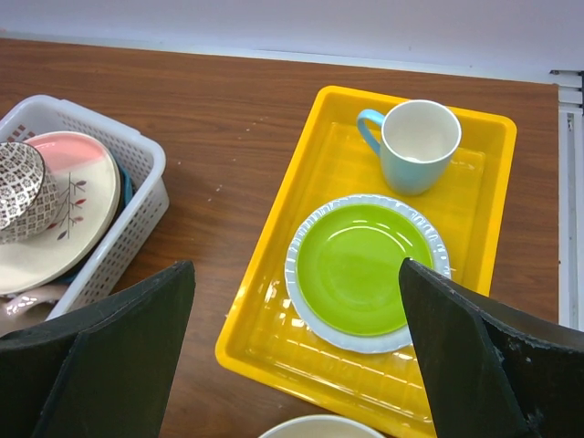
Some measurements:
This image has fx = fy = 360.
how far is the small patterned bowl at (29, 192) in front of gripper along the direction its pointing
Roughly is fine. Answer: Approximately 16 cm
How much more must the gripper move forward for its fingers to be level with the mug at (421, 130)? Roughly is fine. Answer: Approximately 27 cm
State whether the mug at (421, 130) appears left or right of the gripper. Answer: Right
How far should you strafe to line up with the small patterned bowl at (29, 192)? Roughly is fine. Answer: Left: 26 cm
